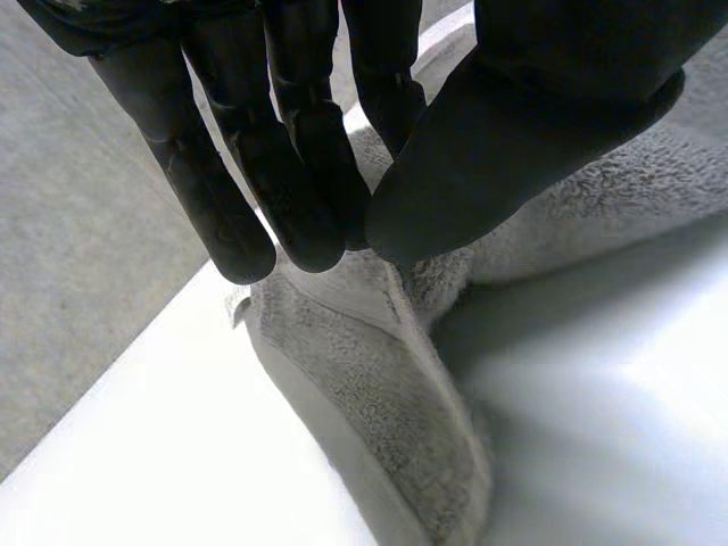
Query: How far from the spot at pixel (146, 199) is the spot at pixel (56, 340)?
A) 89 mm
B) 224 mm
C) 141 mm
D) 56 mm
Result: B) 224 mm
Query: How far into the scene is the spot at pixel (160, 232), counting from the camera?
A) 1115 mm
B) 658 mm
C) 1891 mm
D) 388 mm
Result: B) 658 mm
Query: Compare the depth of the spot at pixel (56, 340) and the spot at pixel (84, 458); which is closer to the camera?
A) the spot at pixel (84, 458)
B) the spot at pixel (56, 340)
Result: A) the spot at pixel (84, 458)
